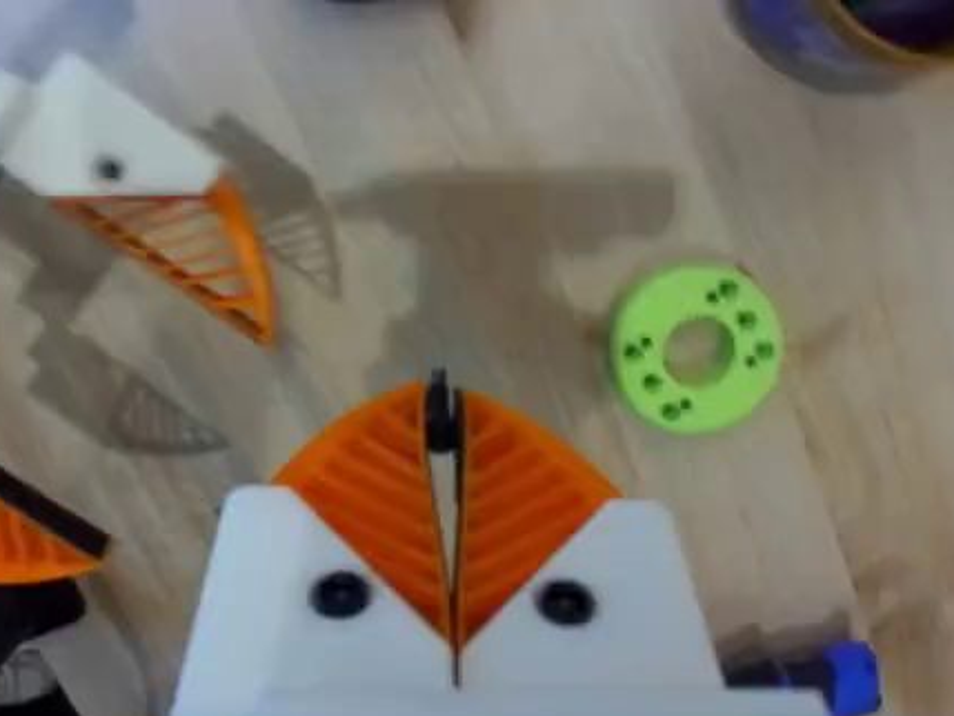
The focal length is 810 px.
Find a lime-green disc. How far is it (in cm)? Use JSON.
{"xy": [701, 290], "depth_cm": 41.6}
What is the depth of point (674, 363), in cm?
44.2
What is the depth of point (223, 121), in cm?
40.6
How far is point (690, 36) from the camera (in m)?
0.41
